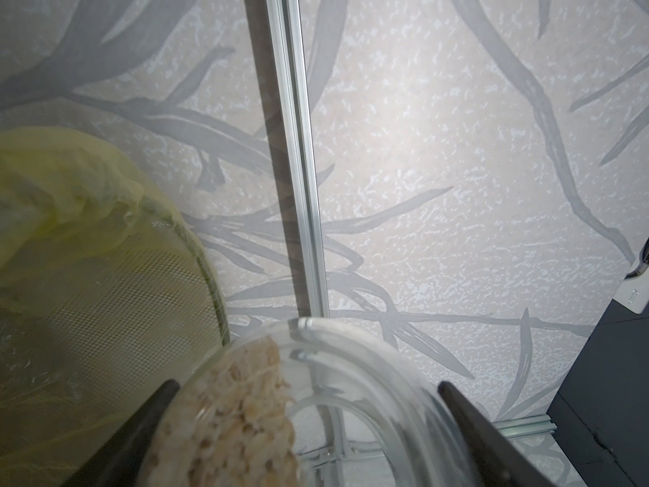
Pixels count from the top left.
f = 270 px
Question: Depth of the surface at column 1, row 394 from the viewer in mm?
Answer: 234

Question: Is the surface at column 415, row 287 farther from the camera than the surface at column 297, row 30, or is it the other way around?
Answer: surface at column 415, row 287

Question: I want to know how far the surface at column 257, row 120 is from the camera. Use mm.
Answer: 317

Question: With the surface at column 71, row 181 as zero, what's the depth of the surface at column 487, row 338 in mm?
Answer: 459

Question: Camera-to-surface at column 149, row 368 range in mm?
Answer: 256

